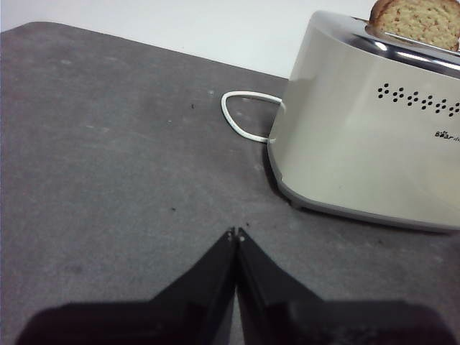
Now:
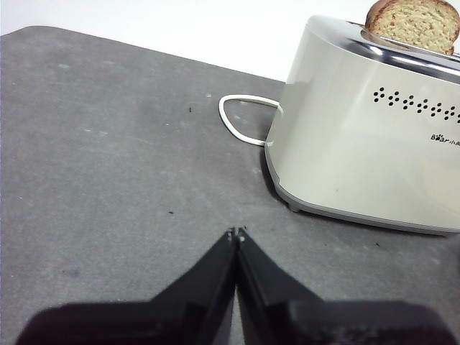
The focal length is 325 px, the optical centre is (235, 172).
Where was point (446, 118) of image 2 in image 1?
[451, 114]
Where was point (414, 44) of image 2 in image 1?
[418, 39]
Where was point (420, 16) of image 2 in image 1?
[425, 12]
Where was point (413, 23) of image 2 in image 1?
[418, 18]
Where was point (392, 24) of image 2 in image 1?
[396, 19]
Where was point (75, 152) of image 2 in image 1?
[77, 148]
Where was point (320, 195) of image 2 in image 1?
[322, 192]
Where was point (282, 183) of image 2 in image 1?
[284, 180]
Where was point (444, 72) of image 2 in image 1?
[449, 68]
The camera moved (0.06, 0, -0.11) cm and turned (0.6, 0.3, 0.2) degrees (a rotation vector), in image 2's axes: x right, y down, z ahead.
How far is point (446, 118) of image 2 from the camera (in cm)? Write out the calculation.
Same point in image 1: (451, 114)
Lens distortion: small
Corrected for the turn = (451, 114) rotated by (-0.6, -0.3, -0.2) degrees = (448, 117)
Shift in x = 448 - 446 = 2 px, too small to triangulate
Depth by eye ~ 28.2 cm
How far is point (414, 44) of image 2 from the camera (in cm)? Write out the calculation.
Same point in image 1: (418, 39)
Lens distortion: small
Corrected for the turn = (418, 39) rotated by (-0.6, -0.3, -0.2) degrees = (415, 43)
Shift in x = 415 - 414 = 1 px, too small to triangulate
Depth by eye ~ 35.0 cm
